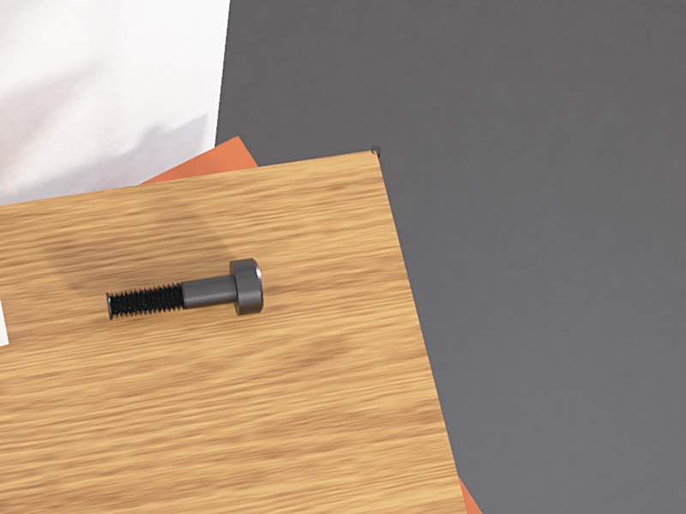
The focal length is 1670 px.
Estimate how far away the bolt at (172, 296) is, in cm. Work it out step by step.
Real size ≈ 10.3 cm
Edge pixels: (107, 306), (261, 284)
Size in the image = √((261 − 107)² + (306 − 284)²) = 156 px
Distance from the camera = focal length × real size / size in the image = 1670 × 10.3 / 156 = 110.3 cm
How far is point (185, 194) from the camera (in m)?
1.17
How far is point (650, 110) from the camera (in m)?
2.73
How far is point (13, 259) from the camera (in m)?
1.14
